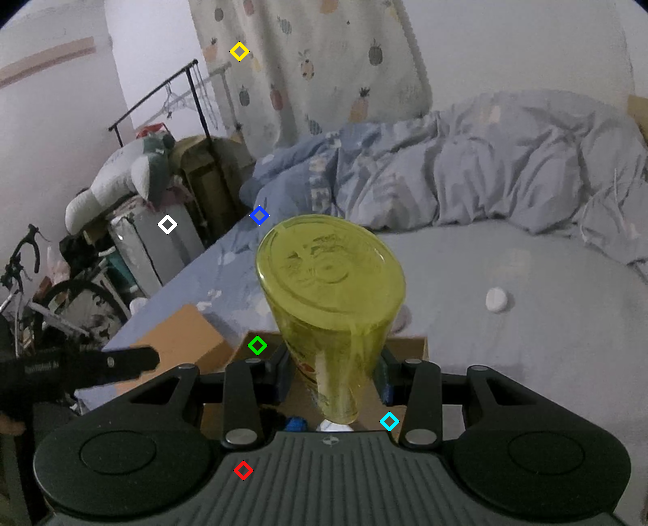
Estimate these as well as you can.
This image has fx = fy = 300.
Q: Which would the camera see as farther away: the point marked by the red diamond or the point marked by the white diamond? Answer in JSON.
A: {"estimate": "point marked by the white diamond"}
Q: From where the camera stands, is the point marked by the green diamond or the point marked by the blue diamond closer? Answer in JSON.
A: {"estimate": "point marked by the green diamond"}
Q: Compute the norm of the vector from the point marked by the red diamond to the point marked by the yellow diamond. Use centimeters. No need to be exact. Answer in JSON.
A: {"estimate_cm": 177}
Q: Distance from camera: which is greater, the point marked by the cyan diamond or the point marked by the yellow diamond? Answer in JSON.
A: {"estimate": "point marked by the yellow diamond"}
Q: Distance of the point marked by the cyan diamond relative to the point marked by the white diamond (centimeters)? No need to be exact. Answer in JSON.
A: {"estimate_cm": 132}
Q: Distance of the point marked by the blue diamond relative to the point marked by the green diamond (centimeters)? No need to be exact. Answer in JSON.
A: {"estimate_cm": 74}
